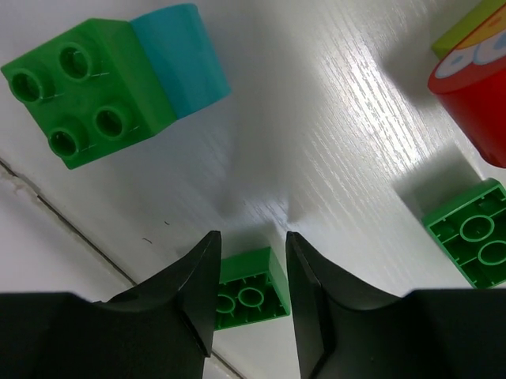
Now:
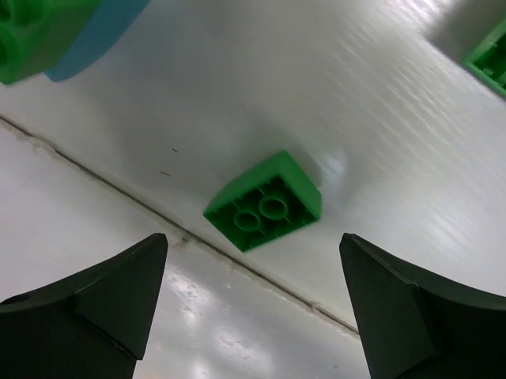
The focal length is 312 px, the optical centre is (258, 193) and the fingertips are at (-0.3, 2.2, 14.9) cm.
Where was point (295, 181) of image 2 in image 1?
[276, 279]
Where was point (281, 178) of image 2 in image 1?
[266, 275]
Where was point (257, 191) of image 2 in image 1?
[241, 281]
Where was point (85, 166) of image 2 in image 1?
[65, 216]
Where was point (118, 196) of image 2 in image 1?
[91, 252]
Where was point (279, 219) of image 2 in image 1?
[252, 307]
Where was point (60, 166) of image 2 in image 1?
[39, 212]
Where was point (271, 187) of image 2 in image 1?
[255, 280]
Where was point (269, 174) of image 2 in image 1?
[257, 270]
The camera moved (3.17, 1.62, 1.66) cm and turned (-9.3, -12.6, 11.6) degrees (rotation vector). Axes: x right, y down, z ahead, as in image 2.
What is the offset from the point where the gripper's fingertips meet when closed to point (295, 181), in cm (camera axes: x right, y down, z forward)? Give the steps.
Same point in image 1: (276, 279)
Lens distortion: small
Corrected for the turn = (276, 279) rotated by (9.3, 12.6, -11.6) degrees = (357, 217)
Shift in x = 357 - 295 = 62 px
Pixels from centre = 357 - 258 = 99 px
Depth = (focal length * move right - pixels from centre * move ahead) / shift = (312 * 3.17 - 99 * 1.66) / 62 = (989.04 - 164.34) / 62 = 824.7 / 62 = 13.3 cm
Right of the camera = (x - centre x) * depth / focal length = (295 - 258) * 13.3 / 312 = 1.6 cm
Down from the camera = (y - centre y) * depth / focal length = (181 - 193) * 13.3 / 312 = -0.5 cm
From the fingertips = (right, down, depth) - fingertips = (1.6, -0.5, 13.3) - (-0.3, 2.2, 14.9) = (1.9, -2.7, -1.6) cm
Is that point where the fingertips would close? no
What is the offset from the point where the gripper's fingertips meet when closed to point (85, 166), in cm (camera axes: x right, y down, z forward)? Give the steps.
Same point in image 1: (65, 216)
Lens distortion: small
Corrected for the turn = (65, 216) rotated by (9.3, 12.6, -11.6) degrees = (153, 194)
Shift in x = 153 - 85 = 68 px
Pixels from centre = 153 - 258 = -105 px
Depth = (focal length * move right - pixels from centre * move ahead) / shift = (312 * 3.17 - (-105) * 1.66) / 68 = (989.04 - (-174.3)) / 68 = 1163.34 / 68 = 17.1 cm
Right of the camera = (x - centre x) * depth / focal length = (85 - 258) * 17.1 / 312 = -9.5 cm
Down from the camera = (y - centre y) * depth / focal length = (166 - 193) * 17.1 / 312 = -1.5 cm
From the fingertips = (right, down, depth) - fingertips = (-9.5, -1.5, 17.1) - (-0.3, 2.2, 14.9) = (-9.2, -3.7, 2.2) cm
Is that point where the fingertips would close? no
